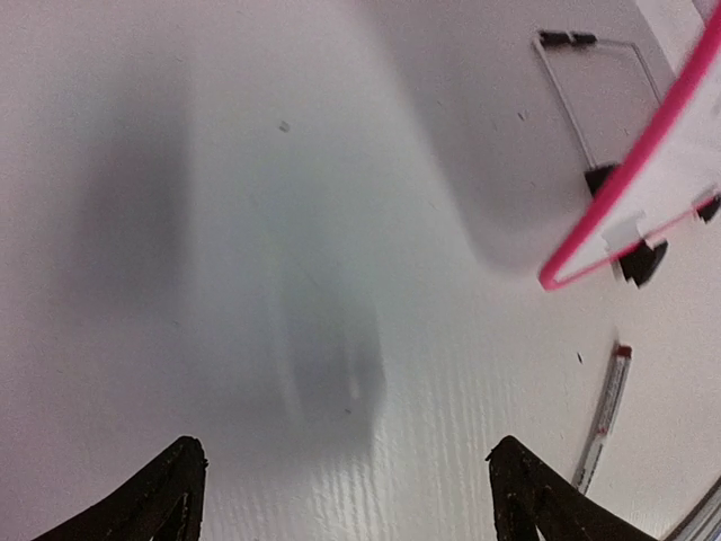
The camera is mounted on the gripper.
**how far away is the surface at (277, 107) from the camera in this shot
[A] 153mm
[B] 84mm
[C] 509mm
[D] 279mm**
[A] 153mm

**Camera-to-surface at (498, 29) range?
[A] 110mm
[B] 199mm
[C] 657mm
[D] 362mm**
[B] 199mm

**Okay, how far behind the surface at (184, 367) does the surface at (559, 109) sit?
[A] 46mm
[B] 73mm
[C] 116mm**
[B] 73mm

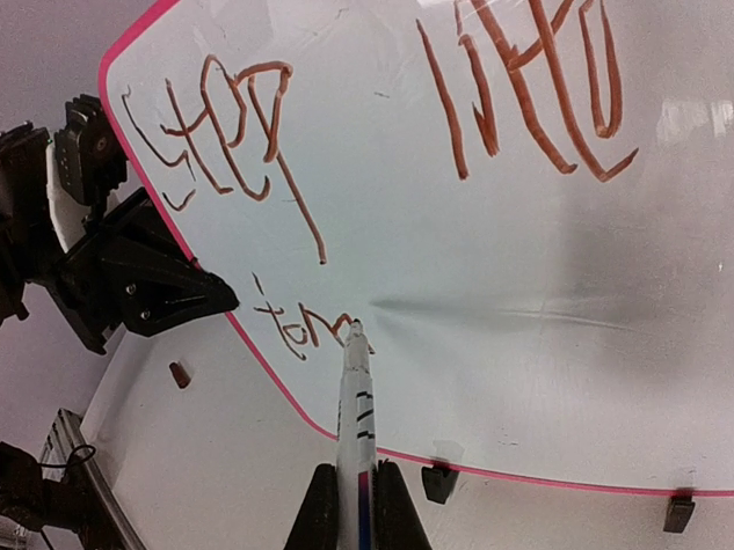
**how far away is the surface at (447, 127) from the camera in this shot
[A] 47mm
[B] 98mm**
[B] 98mm

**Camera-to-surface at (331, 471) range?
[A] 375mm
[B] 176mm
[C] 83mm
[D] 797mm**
[C] 83mm

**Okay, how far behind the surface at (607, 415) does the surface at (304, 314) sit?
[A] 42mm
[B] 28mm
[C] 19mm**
[A] 42mm

